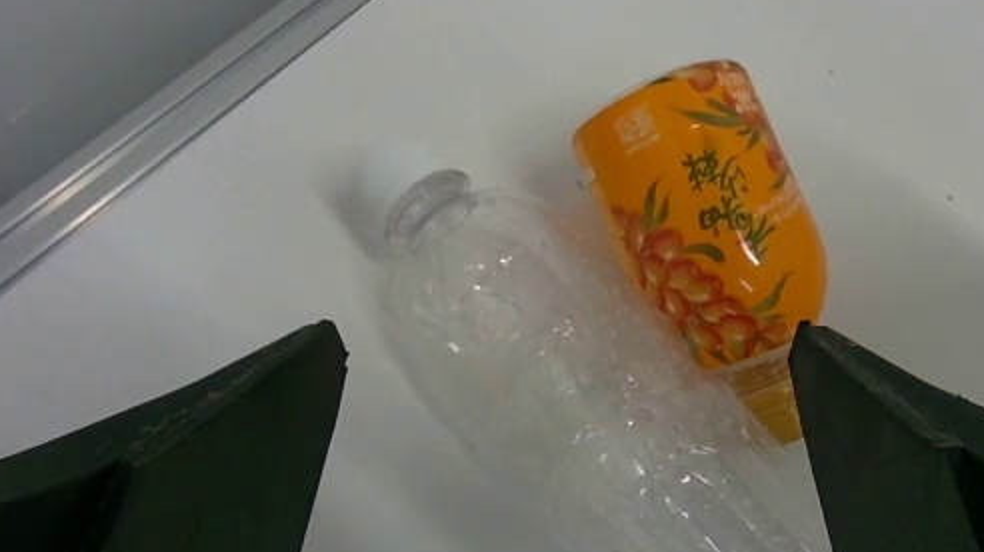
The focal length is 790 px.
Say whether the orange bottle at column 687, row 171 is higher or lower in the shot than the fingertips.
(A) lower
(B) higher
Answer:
B
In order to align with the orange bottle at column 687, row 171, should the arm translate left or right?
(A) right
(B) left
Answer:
A
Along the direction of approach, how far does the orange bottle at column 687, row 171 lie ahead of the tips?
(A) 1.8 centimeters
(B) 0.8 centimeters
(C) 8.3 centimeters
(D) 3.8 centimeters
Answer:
C
